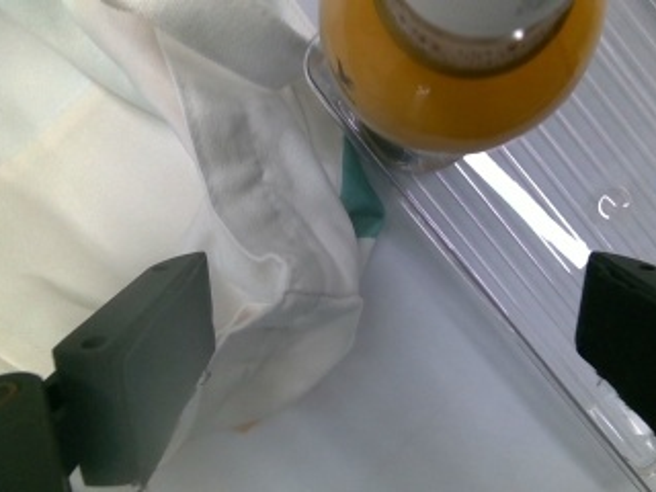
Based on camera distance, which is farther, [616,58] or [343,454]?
[343,454]

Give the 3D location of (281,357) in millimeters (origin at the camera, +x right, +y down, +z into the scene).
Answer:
(-18, 44, 176)

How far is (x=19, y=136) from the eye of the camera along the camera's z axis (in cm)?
24.6

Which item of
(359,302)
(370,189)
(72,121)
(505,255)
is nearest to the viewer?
(359,302)

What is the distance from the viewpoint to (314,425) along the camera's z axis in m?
0.246

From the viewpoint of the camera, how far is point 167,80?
14.9cm

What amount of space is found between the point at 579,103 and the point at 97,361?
0.225 meters

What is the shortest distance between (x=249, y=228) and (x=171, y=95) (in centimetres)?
5.0

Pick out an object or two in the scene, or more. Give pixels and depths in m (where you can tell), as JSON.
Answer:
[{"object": "ribbed clear tray", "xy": [577, 206]}, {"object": "bottle", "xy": [454, 83], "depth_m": 0.093}]

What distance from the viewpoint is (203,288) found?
9.4 centimetres

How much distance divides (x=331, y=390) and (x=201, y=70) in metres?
0.171

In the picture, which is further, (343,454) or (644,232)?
(343,454)

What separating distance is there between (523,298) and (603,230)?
0.167ft

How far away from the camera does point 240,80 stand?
15.7 centimetres

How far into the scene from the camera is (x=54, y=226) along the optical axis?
0.246 meters

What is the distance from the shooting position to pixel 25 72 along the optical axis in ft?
0.791

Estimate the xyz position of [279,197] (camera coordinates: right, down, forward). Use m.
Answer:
(-0.017, -0.018, 0.164)

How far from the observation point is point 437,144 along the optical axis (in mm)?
106
